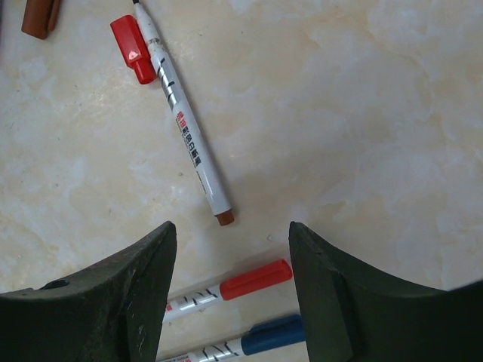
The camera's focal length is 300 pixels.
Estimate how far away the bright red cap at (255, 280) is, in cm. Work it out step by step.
Physical span ≈ 1.1 cm
Endpoints: (252, 271), (259, 289)
Span in the image = sqrt((259 - 252)^2 + (289 - 271)^2) = 19 px
Distance from the camera = focal length * physical span / span in the image = 300 * 1.1 / 19 = 17.4 cm
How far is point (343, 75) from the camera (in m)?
0.156
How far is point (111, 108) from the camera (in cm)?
17.1
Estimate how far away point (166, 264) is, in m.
0.122
